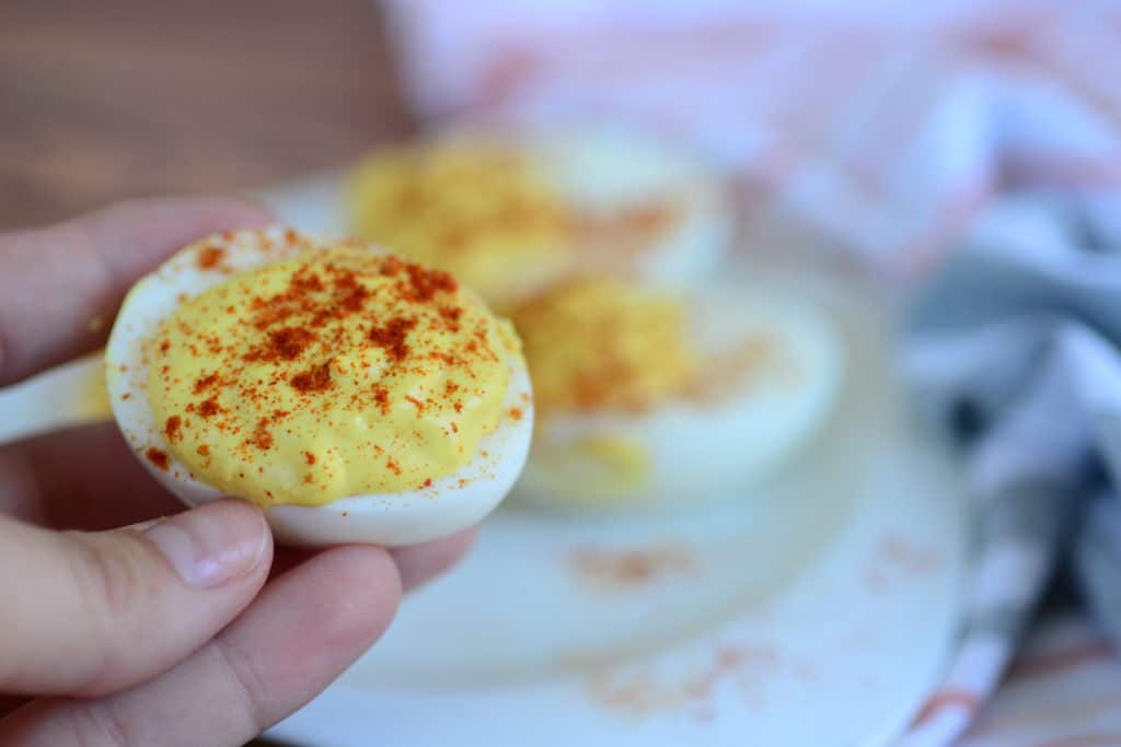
Question: how far away is the deviled egg at 321,386 from the point at 657,303
Answer: 10.8 centimetres

Question: Estimate depth: the deviled egg at 321,386.
Answer: 22.1 centimetres

Question: Work out which of the point at 657,303 and the point at 434,515 is closer to the camera.
Answer: the point at 434,515

